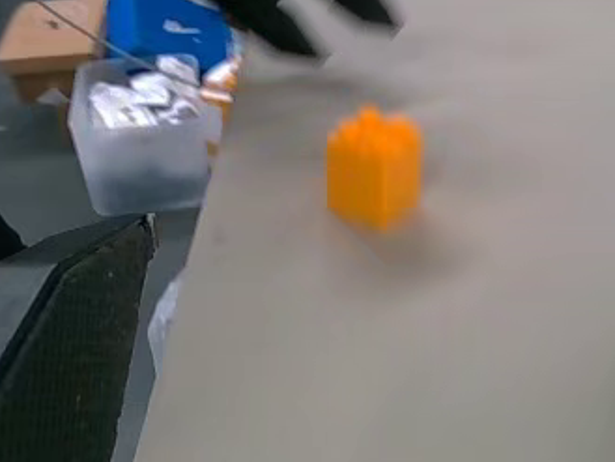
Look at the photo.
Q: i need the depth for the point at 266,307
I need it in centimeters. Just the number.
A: 28.0
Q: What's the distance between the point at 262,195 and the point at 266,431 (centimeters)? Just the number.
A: 13.3
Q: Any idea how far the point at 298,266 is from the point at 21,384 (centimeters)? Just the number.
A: 23.3
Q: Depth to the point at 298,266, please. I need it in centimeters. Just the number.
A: 30.0
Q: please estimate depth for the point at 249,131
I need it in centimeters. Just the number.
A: 39.1
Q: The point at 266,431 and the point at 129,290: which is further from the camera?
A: point at 266,431
